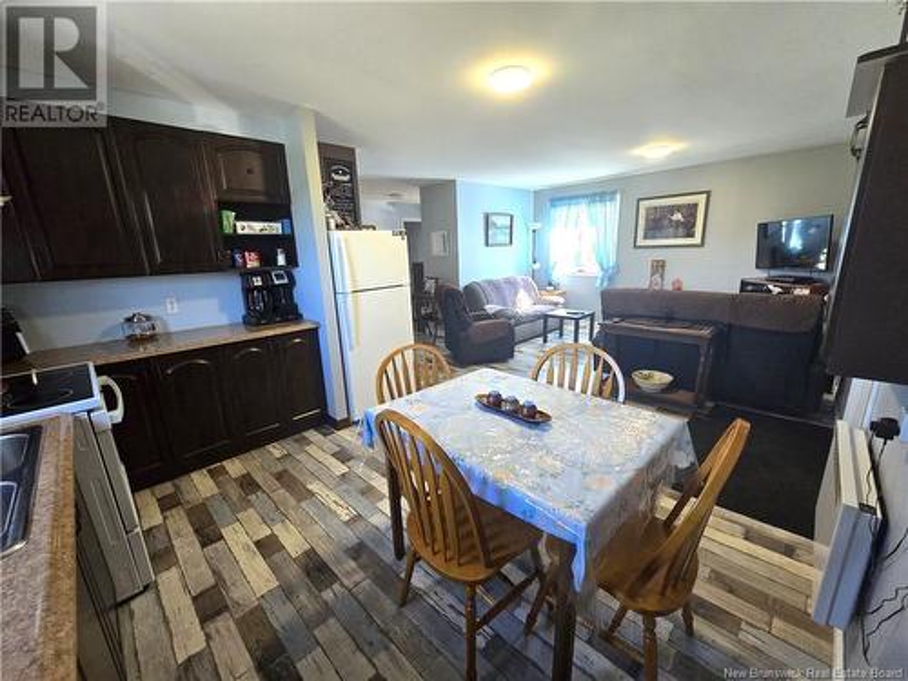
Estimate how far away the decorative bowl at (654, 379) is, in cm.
323.0
